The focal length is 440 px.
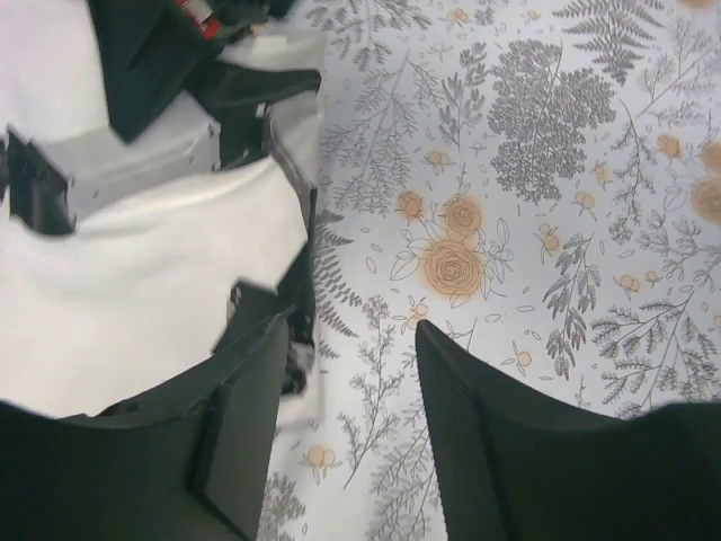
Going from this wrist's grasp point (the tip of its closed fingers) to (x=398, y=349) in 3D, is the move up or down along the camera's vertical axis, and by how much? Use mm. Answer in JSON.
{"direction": "down", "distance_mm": 32}

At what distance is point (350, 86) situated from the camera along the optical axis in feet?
1.15

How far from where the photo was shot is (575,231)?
325 mm

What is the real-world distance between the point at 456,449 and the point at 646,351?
0.28m

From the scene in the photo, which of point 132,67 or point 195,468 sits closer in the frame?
point 195,468

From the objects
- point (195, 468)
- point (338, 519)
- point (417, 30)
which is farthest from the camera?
point (417, 30)

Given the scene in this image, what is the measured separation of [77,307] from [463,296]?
0.25m

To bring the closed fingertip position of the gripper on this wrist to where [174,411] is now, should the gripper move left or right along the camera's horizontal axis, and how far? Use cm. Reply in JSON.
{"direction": "left", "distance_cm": 2.7}

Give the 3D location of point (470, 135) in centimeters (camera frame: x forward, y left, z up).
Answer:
(34.5, -9.3, 10.8)

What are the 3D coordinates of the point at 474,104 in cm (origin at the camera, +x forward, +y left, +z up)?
(35.4, -9.9, 13.7)

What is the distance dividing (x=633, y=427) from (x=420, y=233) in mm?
284

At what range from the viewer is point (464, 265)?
312 millimetres

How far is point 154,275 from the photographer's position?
263 mm

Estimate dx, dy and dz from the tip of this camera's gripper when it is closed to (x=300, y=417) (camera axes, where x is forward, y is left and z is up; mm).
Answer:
(126, 31, -71)

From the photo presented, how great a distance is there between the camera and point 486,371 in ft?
0.32

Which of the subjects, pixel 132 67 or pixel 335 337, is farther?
pixel 335 337

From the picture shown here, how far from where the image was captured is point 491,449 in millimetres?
65

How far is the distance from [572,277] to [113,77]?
1.014 ft

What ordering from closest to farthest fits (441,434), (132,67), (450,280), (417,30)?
(441,434), (132,67), (450,280), (417,30)

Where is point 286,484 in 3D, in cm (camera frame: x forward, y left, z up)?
(26.5, 3.9, -12.6)

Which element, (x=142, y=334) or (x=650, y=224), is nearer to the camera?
(x=142, y=334)

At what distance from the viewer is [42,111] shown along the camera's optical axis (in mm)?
227

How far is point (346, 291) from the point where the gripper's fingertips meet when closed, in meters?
0.15

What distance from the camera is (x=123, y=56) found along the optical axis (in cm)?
20.8

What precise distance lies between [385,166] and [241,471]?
27.4 centimetres

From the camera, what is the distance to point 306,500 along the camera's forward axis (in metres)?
0.26

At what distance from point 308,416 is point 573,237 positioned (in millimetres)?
229
